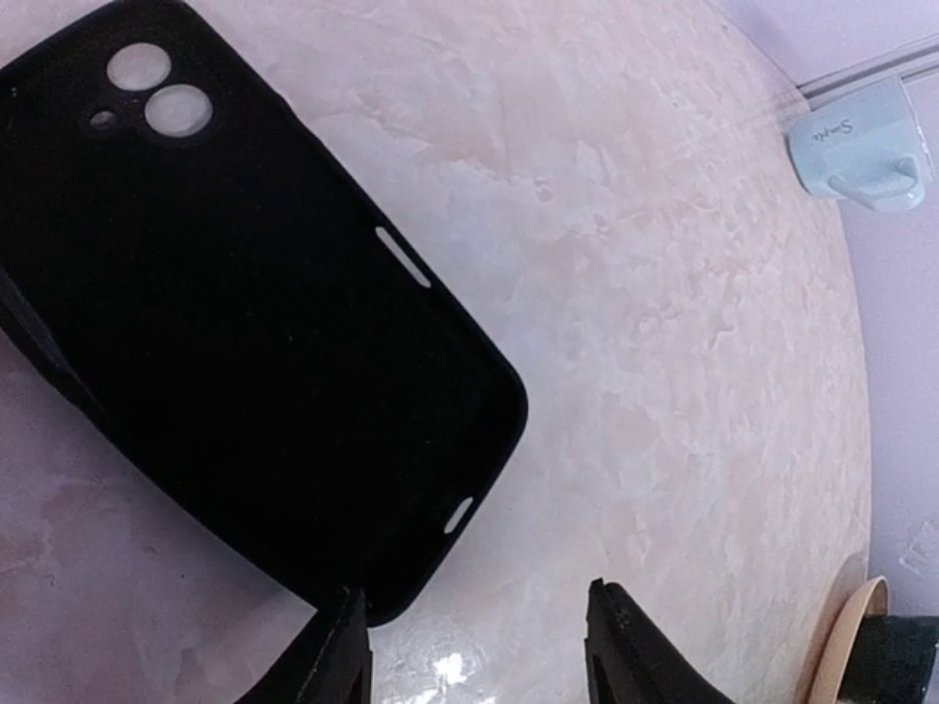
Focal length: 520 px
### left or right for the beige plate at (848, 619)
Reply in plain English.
Aligning the TCP with the beige plate at (848, 619) requires a shift to the right.

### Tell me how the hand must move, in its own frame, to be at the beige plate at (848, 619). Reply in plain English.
In the end effector's own frame, reaching the beige plate at (848, 619) takes a move of 281 millimeters right, 214 millimeters down and 99 millimeters forward.

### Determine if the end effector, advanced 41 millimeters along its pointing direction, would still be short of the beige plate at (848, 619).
Yes.

